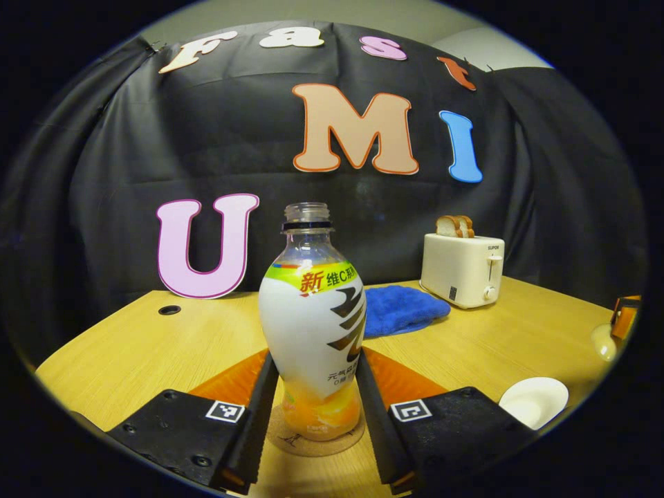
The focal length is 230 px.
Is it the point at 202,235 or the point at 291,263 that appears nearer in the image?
the point at 291,263

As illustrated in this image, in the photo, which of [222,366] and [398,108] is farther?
[398,108]

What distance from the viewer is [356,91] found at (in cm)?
49.8

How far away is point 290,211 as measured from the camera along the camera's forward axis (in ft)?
0.365

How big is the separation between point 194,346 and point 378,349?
279 millimetres

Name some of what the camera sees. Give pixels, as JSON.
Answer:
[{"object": "water bottle", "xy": [312, 326]}]

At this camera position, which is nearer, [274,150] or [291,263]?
[291,263]

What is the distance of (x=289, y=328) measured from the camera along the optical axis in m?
0.095

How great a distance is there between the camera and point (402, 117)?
1.766 feet

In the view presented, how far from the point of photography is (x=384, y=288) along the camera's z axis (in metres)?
0.421

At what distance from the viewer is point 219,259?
514 mm

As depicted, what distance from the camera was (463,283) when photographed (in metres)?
0.388

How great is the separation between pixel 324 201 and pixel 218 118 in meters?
0.398

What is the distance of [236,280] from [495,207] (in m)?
0.890

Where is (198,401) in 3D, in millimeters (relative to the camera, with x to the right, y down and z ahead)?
(-53, 71, 57)

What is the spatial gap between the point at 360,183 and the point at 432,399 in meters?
0.552

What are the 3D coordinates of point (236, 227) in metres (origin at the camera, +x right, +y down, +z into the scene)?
(-0.231, -0.060, 0.501)

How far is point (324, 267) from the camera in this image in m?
0.100
